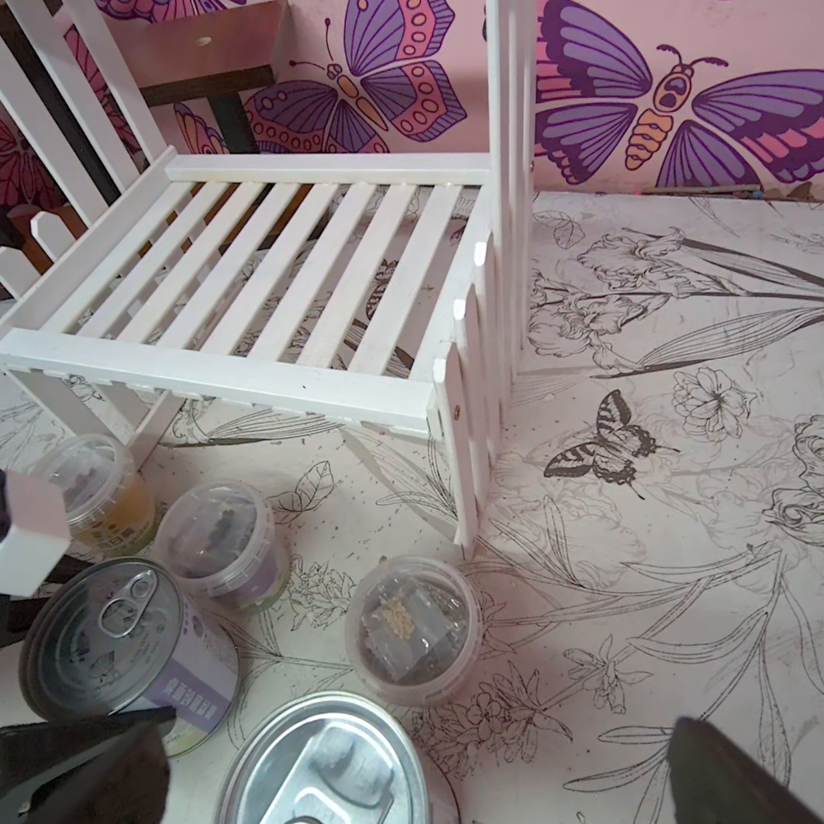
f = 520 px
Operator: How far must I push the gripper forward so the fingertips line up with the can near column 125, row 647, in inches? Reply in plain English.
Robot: In the gripper's forward direction, the gap from the tips to the can near column 125, row 647 measures 4.6 inches.
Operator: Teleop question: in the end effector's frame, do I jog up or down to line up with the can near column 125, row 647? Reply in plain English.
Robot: For pointing at the can near column 125, row 647, the required vertical shift in the end effector's frame is down.
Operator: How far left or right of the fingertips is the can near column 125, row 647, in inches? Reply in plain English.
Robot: With respect to the gripper tips, the lateral displacement of the can near column 125, row 647 is 5.5 inches to the left.
